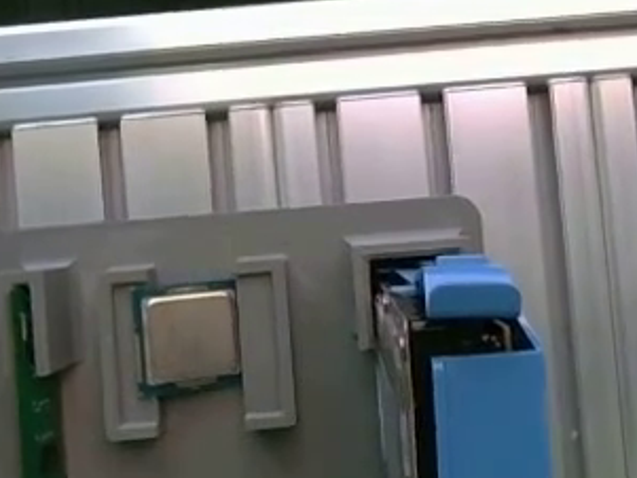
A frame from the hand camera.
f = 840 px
Any idea how far the disk seen at (475,411) is from the green memory stick seen at (41,443)? Report lengths in centimeters. Answer in a sentence.

Taking depth into account, the disk seen at (475,411) and the green memory stick seen at (41,443) are 18.8 cm apart.

Would a 6 cm slot accommodate the processor chip seen at (187,335) widthwise? (yes/no)

yes

depth of the disk seen at (475,411)
Report lengths in centimeters. Answer in a sentence.

The range from the camera to the disk seen at (475,411) is 14.8 cm.

Estimate how far from the lens the processor chip seen at (187,335) is. Report lengths in centimeters. Answer in a sentence.

Measured from the camera, the processor chip seen at (187,335) is 28.6 cm away.

